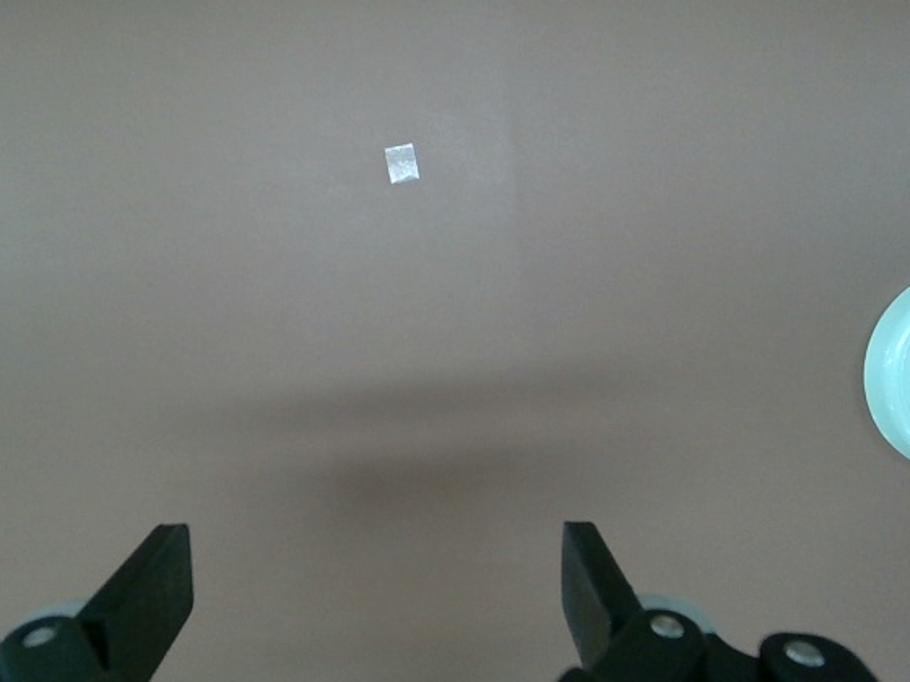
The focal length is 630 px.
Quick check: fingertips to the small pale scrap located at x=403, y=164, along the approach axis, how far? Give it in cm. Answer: Approx. 36.9 cm.
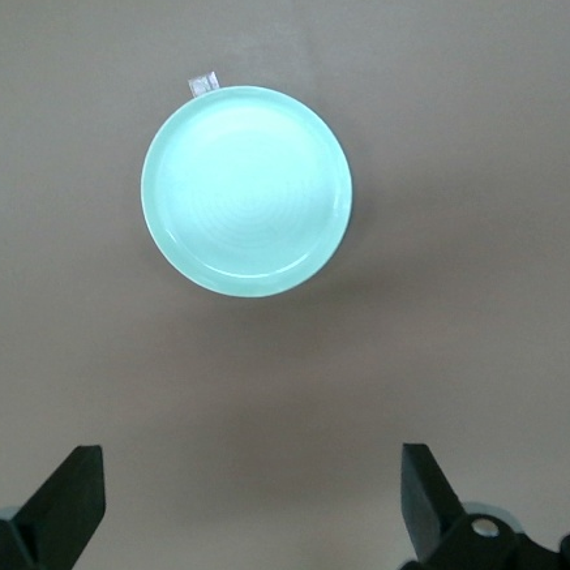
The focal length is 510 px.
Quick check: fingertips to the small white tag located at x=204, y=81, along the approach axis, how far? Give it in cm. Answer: Approx. 28.7 cm.
